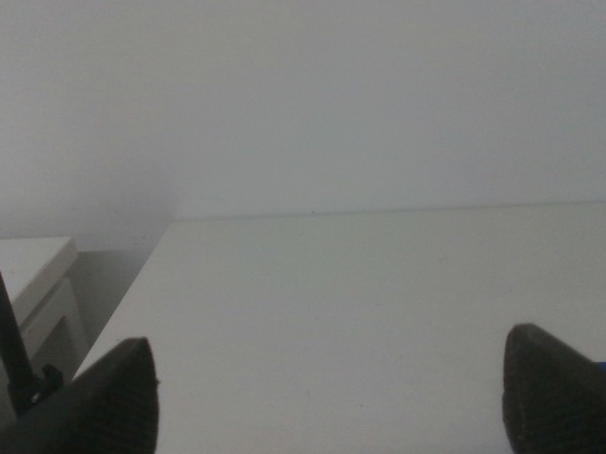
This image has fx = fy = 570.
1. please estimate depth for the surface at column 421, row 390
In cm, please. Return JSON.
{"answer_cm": 37.5}
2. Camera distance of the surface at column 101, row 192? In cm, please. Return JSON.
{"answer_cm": 65.6}
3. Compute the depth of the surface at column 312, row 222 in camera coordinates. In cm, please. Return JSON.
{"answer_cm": 63.8}
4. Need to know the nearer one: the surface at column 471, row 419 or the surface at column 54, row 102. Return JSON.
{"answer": "surface at column 471, row 419"}
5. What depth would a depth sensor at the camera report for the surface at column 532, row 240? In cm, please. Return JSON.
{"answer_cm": 54.8}
